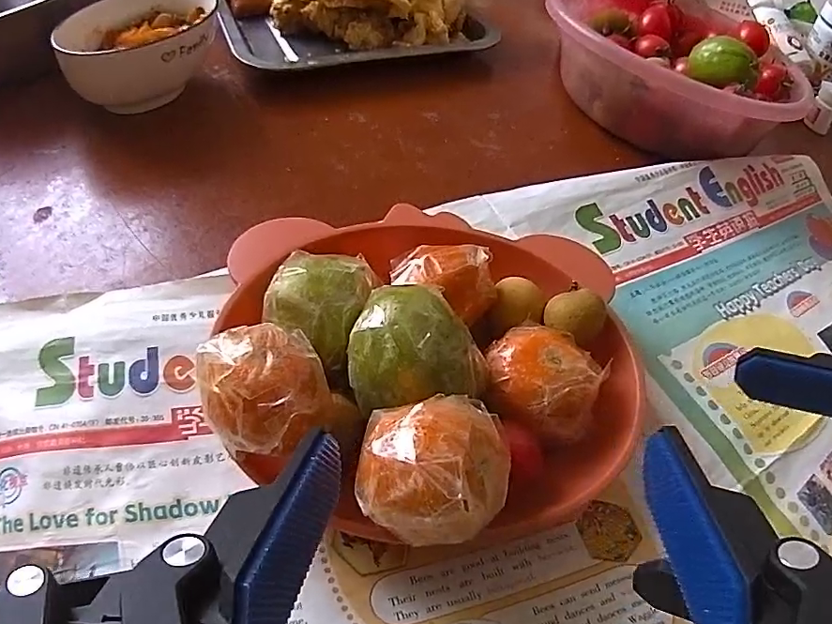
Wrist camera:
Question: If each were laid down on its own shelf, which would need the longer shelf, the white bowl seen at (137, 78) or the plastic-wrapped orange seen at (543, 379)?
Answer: the white bowl

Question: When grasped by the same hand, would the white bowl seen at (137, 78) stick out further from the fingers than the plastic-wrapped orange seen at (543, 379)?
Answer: yes

